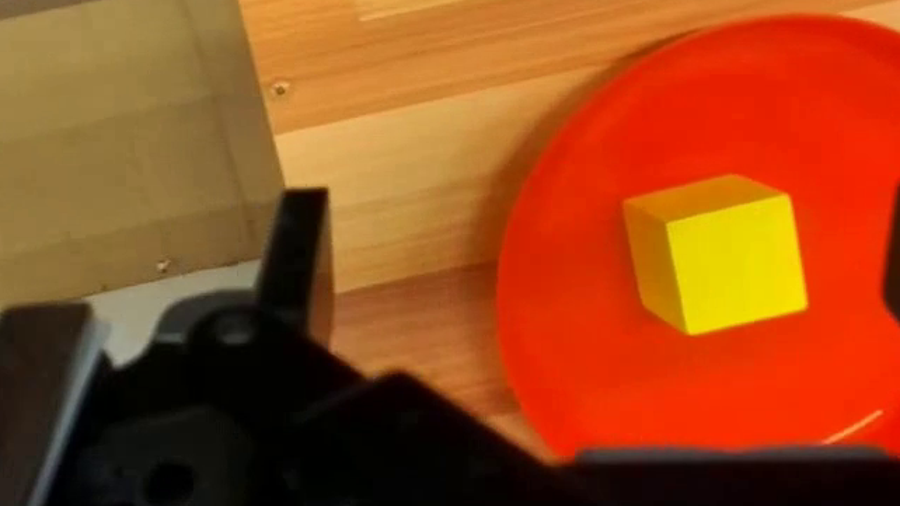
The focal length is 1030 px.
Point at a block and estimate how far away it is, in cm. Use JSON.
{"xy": [719, 253], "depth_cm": 34.3}
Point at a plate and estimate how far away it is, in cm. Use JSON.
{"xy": [805, 96], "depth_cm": 35.9}
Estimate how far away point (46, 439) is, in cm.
9.5
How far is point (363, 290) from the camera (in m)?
0.373
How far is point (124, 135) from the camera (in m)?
0.429
